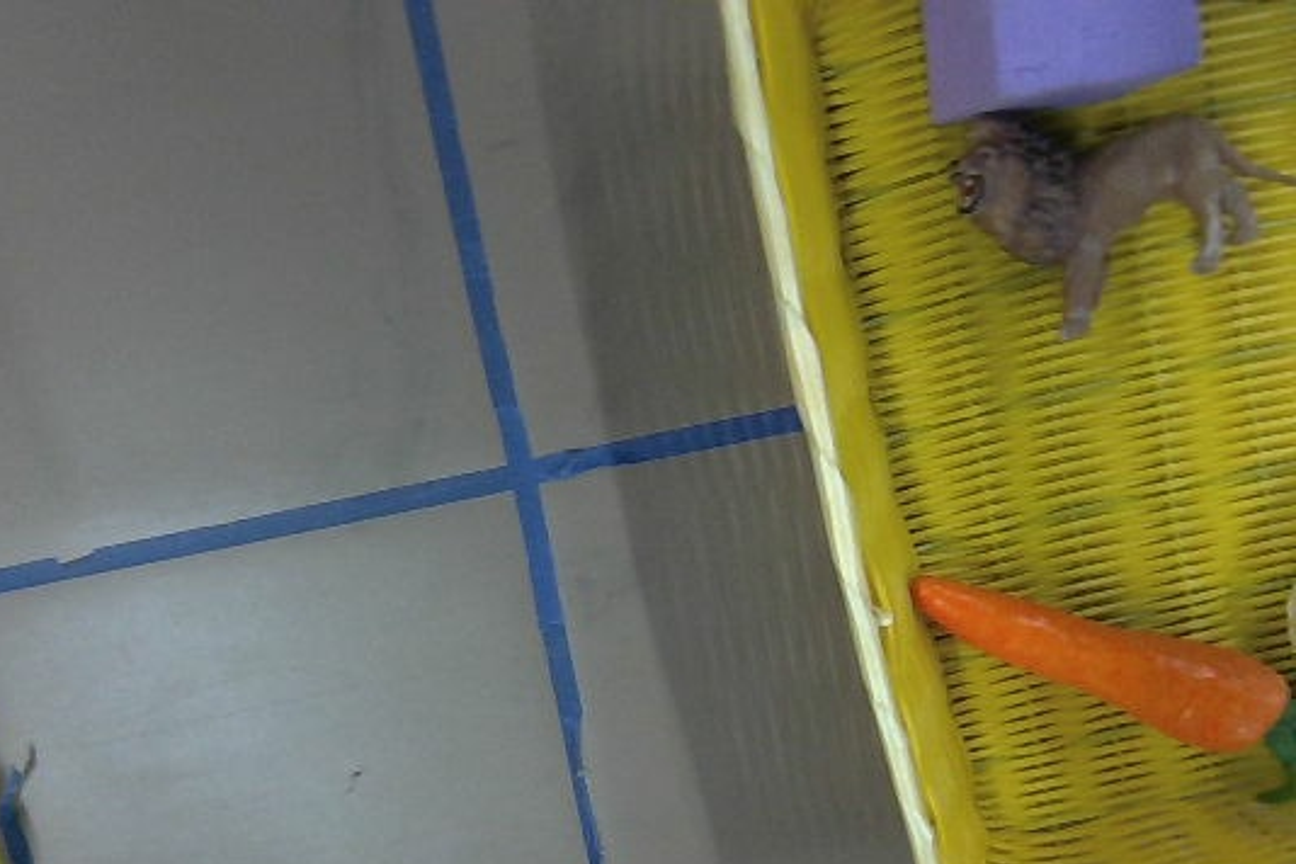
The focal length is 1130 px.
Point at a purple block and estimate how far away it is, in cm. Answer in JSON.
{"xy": [1001, 54], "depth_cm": 33.5}
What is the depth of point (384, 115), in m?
0.407
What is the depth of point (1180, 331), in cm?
40.8
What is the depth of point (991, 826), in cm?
44.3
